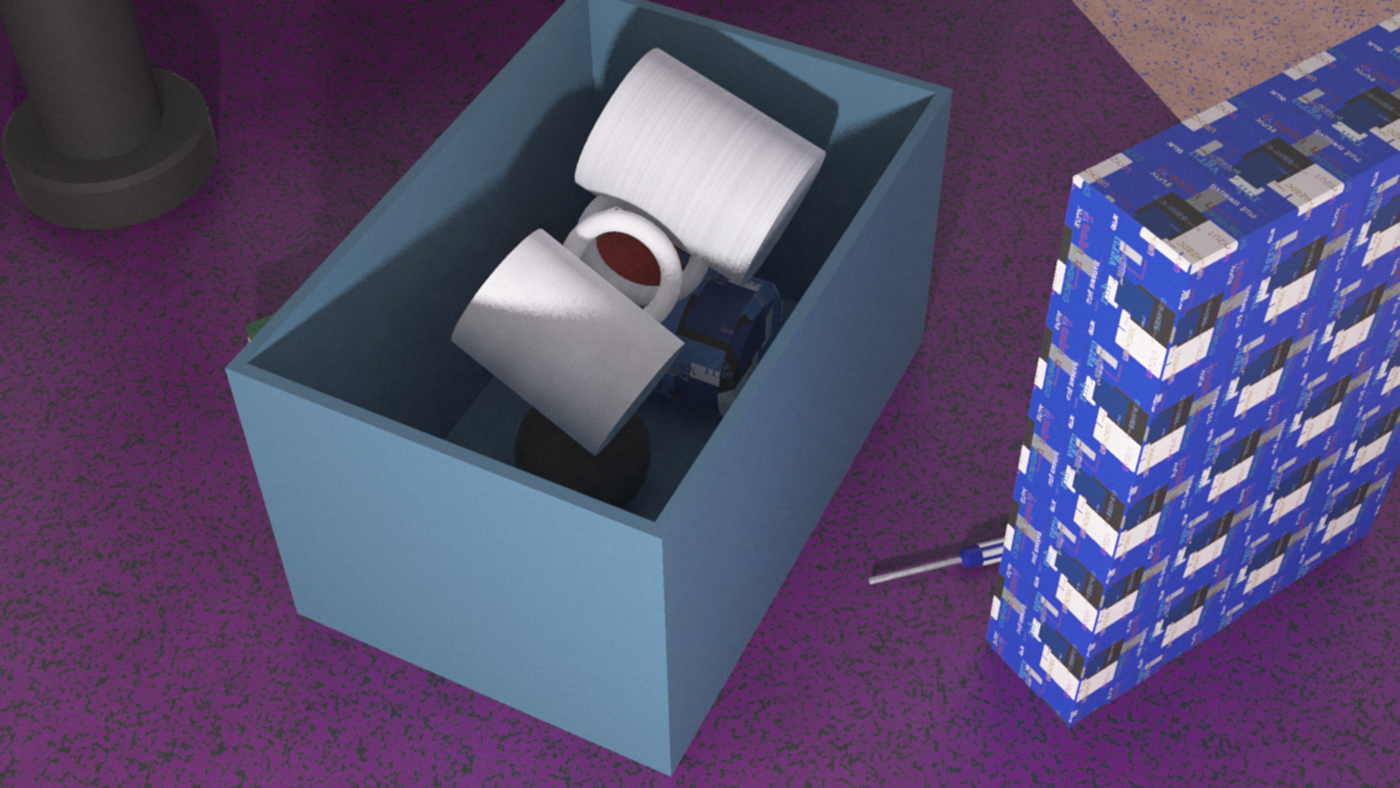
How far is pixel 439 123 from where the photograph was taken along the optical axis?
3.619ft

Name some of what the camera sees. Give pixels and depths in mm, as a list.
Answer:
- mug (694, 172): 821 mm

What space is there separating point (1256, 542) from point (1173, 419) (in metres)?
0.162

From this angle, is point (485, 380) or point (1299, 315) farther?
point (485, 380)

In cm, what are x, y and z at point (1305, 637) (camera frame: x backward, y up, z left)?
(-84.0, -11.4, -28.4)

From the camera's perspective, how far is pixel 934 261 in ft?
3.333

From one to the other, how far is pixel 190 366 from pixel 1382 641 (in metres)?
0.621

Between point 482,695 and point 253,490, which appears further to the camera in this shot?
point 253,490

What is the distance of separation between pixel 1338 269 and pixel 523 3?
0.665 m

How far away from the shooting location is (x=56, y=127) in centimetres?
101.5

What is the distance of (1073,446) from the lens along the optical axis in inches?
27.74

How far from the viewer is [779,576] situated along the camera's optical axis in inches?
33.62

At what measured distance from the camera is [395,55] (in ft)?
3.773

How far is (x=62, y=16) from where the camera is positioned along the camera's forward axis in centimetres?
95.7

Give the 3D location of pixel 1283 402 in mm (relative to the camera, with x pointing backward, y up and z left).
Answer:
(-715, -3, -233)

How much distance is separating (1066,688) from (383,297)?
35.3cm

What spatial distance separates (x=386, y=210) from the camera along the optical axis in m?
0.794

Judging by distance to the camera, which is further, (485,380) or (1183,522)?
(485,380)
